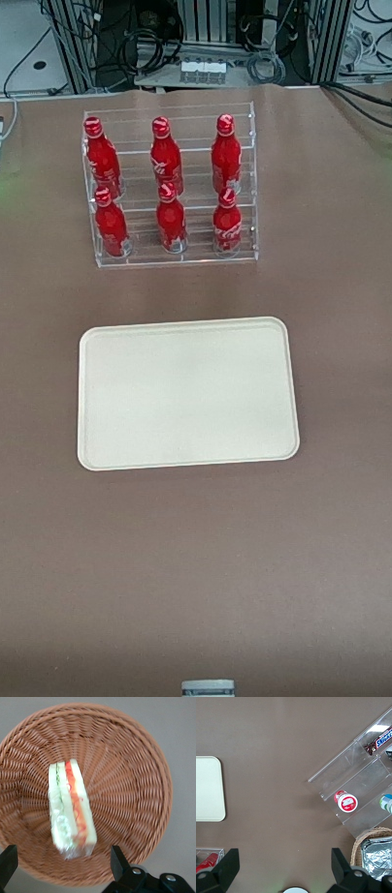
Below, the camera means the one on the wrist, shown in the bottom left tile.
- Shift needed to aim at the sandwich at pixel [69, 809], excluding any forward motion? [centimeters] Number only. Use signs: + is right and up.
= [0.2, 2.3]
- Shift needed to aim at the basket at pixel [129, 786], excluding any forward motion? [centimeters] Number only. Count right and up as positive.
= [10.7, 5.0]
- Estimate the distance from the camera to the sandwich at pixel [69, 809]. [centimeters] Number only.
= 23.1
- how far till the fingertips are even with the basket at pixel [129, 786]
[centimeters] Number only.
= 13.2
